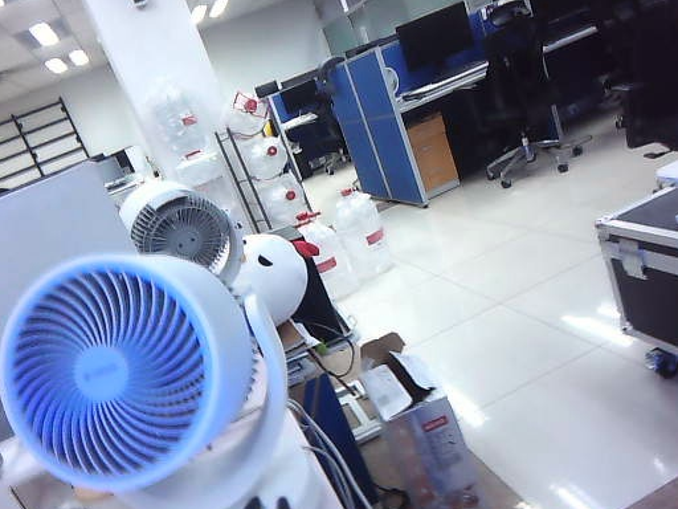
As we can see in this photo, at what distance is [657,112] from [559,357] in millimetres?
1059

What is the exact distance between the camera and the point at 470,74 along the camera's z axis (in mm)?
4274

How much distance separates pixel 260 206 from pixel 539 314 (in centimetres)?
216.3

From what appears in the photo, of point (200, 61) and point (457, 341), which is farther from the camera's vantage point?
point (200, 61)

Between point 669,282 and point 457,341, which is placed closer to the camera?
point 669,282

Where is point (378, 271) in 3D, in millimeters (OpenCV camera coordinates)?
(232, 99, 3582)

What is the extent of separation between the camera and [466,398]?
6.855ft

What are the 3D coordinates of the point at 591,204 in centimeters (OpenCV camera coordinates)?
(138.5, -27.1, 337.1)

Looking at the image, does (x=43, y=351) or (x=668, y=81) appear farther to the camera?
(x=668, y=81)

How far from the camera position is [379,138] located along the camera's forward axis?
466.9cm

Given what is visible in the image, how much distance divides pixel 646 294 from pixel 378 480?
0.95 m

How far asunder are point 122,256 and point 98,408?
0.13 m

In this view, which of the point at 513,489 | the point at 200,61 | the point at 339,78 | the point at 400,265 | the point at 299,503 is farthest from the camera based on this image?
the point at 339,78

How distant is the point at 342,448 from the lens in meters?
1.74

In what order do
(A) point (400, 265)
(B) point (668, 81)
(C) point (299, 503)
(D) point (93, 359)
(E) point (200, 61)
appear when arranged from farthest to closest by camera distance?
1. (E) point (200, 61)
2. (A) point (400, 265)
3. (B) point (668, 81)
4. (C) point (299, 503)
5. (D) point (93, 359)

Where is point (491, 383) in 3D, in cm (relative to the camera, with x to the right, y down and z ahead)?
(53.4, 45.2, 211.4)

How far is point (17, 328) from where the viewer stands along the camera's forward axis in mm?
499

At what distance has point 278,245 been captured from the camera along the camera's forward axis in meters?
1.64

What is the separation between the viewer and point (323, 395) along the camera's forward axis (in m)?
1.69

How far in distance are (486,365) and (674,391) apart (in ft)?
2.10

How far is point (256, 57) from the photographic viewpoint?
5.74 m

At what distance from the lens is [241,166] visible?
4.01 m

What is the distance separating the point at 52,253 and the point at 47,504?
42.0 centimetres
